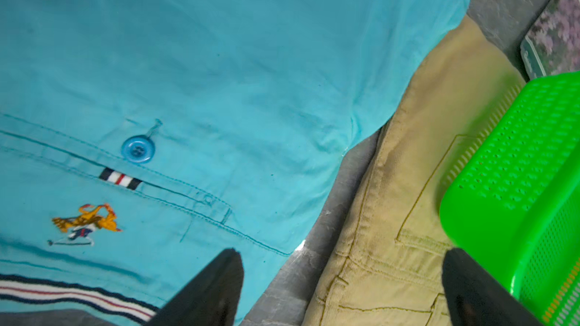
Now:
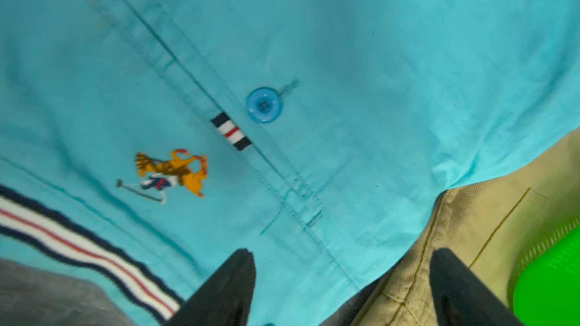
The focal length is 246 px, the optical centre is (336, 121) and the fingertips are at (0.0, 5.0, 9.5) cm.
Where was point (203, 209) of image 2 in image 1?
[126, 238]
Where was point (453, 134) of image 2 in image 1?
[328, 108]
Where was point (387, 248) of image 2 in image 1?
[299, 215]
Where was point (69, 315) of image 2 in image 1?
[81, 321]
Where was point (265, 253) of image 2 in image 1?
[190, 253]
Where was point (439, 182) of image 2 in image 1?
[332, 149]
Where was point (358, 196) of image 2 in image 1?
[257, 187]
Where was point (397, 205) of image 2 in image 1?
[295, 181]
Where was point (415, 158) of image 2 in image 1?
[297, 140]
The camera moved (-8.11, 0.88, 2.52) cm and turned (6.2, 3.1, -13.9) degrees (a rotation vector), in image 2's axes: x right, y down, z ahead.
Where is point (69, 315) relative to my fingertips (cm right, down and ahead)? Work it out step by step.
Same point in image 1: (81, 321)
Lens distortion: small, but non-square pixels can throw off triangulation
Depth ~ 12.5 cm
Right of the camera ~ -13.6 cm
Down from the camera ~ 9.2 cm
From the fingertips = (right, down, depth) - fingertips = (-13.6, 9.2, 12.5) - (0.0, 5.0, 9.5) = (-13.6, 4.2, 3.0) cm
Between the fingers? no
